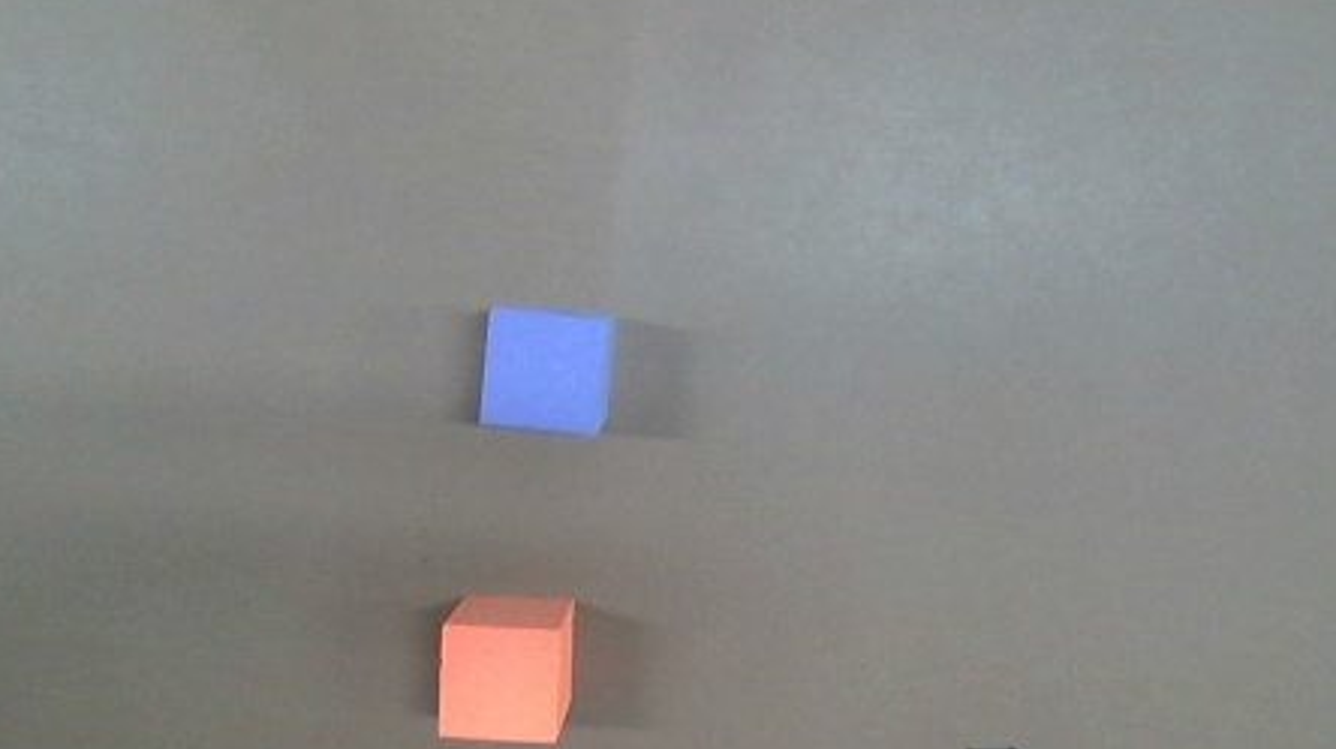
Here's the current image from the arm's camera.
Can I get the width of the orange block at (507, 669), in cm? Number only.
6.9
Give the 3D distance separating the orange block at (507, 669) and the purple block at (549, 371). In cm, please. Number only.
15.7
